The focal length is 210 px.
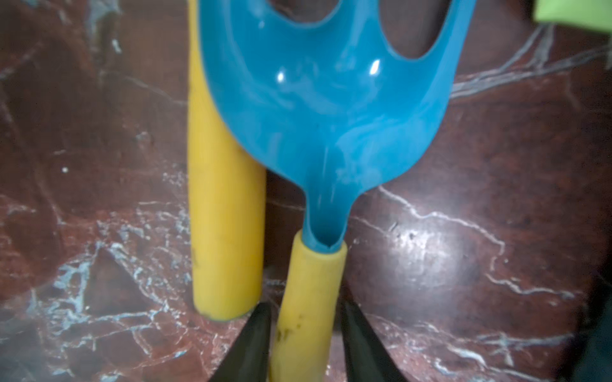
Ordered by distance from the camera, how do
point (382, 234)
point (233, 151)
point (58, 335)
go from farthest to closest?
point (58, 335) > point (382, 234) > point (233, 151)

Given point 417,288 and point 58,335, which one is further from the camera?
point 58,335

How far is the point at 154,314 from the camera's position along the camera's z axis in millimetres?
114

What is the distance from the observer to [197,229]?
66 mm

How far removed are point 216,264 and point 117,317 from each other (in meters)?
0.101

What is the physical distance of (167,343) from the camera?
0.118m

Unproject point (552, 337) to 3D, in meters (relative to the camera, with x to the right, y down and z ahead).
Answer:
(0.101, 0.057, 0.087)

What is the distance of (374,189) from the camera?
3.19 inches

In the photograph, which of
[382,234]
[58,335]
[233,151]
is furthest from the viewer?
[58,335]

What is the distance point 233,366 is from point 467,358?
0.334ft

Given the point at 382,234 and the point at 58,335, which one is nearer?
the point at 382,234

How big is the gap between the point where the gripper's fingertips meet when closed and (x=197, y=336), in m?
0.065

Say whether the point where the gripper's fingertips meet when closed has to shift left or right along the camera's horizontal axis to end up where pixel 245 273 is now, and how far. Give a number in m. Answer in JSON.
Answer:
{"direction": "left", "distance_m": 0.021}

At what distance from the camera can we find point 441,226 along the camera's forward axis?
0.082 metres

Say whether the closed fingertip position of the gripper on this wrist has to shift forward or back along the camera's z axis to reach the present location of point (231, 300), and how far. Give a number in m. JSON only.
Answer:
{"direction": "back", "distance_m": 0.022}

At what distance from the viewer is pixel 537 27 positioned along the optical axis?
0.063 metres

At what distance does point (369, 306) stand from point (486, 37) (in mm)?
100

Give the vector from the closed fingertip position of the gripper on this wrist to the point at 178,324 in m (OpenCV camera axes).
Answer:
(-0.068, 0.016, 0.018)

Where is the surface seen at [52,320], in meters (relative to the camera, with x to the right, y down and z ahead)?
(-0.149, 0.072, 0.126)

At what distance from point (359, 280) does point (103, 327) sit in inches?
5.77

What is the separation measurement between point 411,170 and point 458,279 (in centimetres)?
4.8

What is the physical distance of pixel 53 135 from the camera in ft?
0.306

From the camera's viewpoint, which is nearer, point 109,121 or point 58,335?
point 109,121

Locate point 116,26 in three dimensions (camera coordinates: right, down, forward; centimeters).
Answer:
(-6.9, -5.6, 7.8)

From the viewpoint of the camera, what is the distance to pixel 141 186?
9.4cm

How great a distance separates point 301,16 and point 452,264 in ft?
0.334

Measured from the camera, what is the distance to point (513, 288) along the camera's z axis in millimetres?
84
